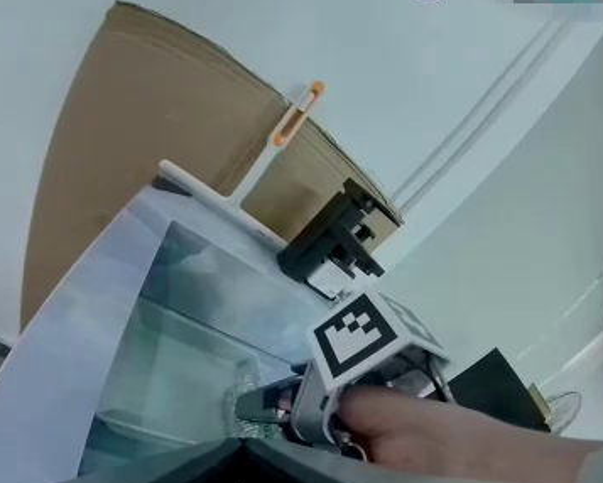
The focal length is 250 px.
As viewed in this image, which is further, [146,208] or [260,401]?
[146,208]

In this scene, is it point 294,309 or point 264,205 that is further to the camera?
point 264,205

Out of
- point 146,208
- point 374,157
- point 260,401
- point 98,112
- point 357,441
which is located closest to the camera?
point 357,441

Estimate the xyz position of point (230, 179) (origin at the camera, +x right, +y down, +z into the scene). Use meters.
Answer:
(-0.113, -0.106, 0.422)

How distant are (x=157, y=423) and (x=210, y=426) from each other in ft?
0.219

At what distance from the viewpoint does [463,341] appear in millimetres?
1121

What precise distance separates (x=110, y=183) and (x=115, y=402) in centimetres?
36.1

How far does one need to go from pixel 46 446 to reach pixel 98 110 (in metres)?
0.456

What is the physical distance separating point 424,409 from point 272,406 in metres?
0.123

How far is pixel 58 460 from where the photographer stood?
0.045 m

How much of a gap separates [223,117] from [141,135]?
13.3 centimetres

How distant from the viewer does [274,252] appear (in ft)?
1.479

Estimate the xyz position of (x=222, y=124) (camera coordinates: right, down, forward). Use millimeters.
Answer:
(-114, -187, 387)

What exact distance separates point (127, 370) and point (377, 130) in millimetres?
540

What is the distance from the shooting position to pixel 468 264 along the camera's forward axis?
0.888 m

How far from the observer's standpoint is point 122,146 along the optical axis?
1.158ft

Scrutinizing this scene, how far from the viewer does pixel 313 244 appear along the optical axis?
1.334 ft

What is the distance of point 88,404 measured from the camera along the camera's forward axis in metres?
0.074

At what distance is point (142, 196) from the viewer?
0.899 ft

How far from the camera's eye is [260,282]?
0.354 m

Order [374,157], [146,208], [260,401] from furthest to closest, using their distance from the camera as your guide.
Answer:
1. [374,157]
2. [146,208]
3. [260,401]

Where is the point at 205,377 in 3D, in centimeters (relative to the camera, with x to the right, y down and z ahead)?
(-11.9, 17.2, 27.7)

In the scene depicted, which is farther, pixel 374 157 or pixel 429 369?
pixel 374 157
